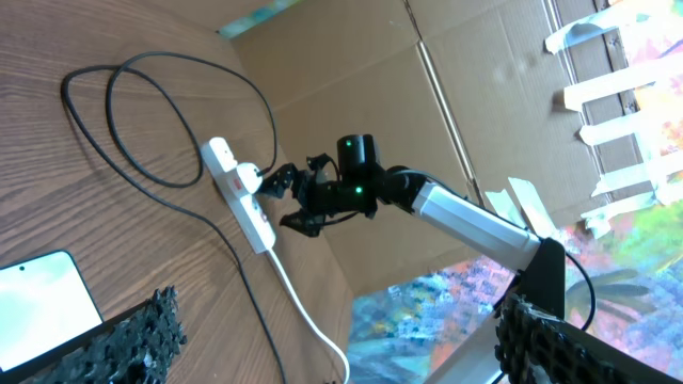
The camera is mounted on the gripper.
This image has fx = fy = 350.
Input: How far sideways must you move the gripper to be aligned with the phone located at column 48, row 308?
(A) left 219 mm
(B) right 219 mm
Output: (A) left 219 mm
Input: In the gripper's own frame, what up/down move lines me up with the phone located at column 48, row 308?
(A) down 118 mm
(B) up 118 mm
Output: (A) down 118 mm
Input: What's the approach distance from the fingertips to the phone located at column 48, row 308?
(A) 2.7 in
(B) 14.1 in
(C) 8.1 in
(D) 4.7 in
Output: (D) 4.7 in
